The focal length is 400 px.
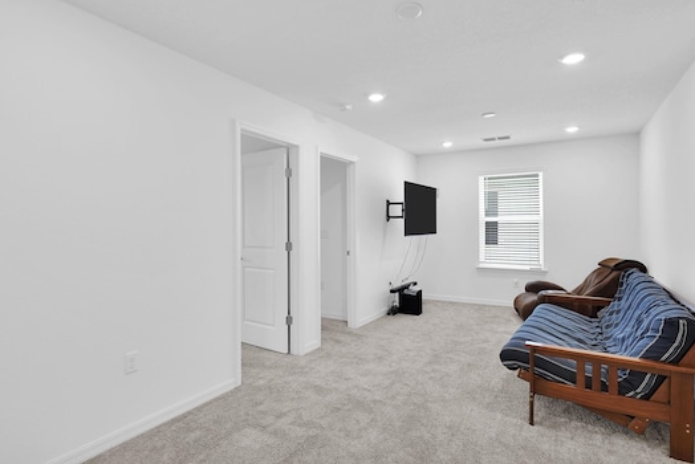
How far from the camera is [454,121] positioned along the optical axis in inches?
175

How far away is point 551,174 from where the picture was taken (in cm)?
572

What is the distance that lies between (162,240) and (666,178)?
13.7ft

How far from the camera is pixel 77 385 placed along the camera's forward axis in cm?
210

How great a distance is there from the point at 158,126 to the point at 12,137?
0.79 m

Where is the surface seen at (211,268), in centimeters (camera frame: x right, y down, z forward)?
(-98, 26, 286)

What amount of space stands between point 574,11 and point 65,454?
11.6 ft

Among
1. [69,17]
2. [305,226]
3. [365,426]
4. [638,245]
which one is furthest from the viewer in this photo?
[638,245]

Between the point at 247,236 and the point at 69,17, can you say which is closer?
the point at 69,17

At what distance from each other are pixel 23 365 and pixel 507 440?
2.56m

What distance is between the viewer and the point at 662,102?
3793 millimetres

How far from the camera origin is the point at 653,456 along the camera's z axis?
2.19m

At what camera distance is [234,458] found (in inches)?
85.0

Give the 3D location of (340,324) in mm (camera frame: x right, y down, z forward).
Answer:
(-95, 1140, 5010)

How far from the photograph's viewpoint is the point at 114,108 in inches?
89.2

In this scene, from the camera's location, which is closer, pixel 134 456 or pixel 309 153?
pixel 134 456

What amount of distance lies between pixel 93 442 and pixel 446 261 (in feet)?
17.2

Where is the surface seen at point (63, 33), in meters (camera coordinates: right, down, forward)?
(-1.47, -1.02, 2.02)

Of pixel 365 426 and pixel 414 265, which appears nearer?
pixel 365 426

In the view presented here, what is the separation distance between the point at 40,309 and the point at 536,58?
3.32 m

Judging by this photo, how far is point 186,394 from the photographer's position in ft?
8.87

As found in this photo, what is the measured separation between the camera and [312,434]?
241cm

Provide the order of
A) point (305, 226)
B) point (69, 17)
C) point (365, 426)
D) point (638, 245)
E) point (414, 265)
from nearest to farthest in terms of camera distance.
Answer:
point (69, 17), point (365, 426), point (305, 226), point (638, 245), point (414, 265)
